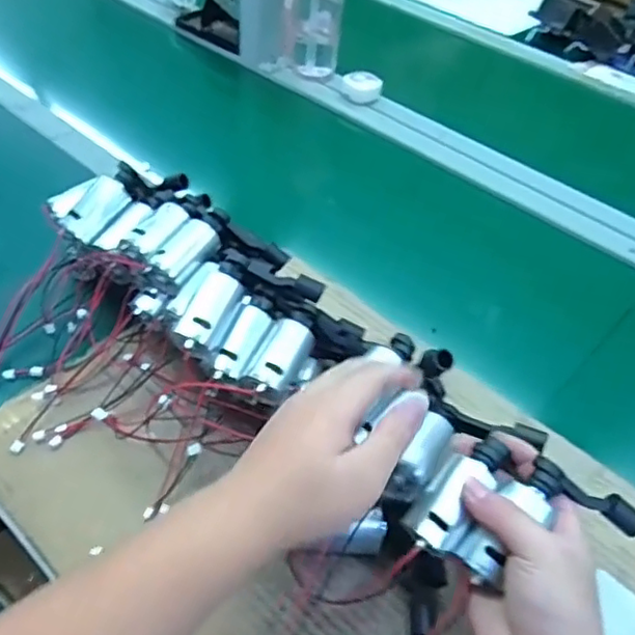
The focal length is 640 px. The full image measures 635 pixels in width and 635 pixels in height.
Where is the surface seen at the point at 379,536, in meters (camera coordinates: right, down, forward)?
(0.043, 0.154, 0.448)

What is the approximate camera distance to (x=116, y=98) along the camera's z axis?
6.587 ft

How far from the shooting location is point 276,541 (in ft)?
1.11

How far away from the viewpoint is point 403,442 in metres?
0.36

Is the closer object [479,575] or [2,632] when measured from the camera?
[2,632]

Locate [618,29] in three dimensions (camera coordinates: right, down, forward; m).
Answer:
(0.530, -0.506, 1.121)

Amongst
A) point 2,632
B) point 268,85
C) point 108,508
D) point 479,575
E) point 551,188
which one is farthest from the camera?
point 268,85

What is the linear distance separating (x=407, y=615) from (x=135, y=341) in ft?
1.03

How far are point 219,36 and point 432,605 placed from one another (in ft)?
3.12

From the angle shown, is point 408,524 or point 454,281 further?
point 454,281

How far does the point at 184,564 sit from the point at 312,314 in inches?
9.02

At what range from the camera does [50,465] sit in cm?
50.2

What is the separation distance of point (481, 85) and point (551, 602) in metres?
1.47

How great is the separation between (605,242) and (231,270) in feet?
1.58

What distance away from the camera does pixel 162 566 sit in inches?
13.04

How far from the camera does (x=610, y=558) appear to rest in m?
0.48

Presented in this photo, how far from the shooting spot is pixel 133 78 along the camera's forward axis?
1.85 metres

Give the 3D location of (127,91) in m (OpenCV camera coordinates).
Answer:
(-0.586, -0.695, 1.962)

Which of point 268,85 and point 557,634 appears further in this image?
point 268,85

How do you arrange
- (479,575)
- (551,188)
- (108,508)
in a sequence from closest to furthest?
(479,575) < (108,508) < (551,188)

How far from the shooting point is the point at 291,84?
3.266 feet

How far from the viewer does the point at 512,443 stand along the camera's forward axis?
422mm

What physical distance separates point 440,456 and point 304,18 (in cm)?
75.3
